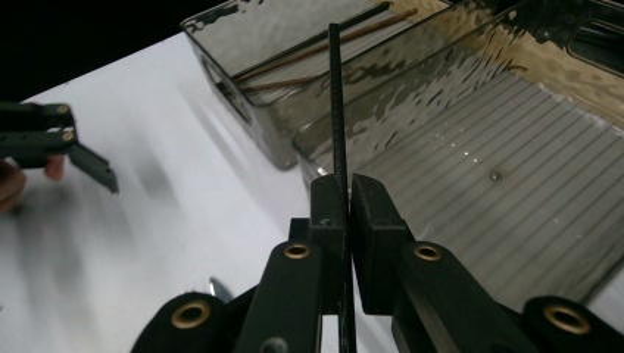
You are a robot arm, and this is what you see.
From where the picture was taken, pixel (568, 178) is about 239 mm away.
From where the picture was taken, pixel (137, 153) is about 311 mm away.
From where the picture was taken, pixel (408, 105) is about 252 mm away.
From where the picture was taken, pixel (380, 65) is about 252 mm away.
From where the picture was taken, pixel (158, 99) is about 356 mm away.
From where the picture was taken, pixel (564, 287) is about 195 mm away.
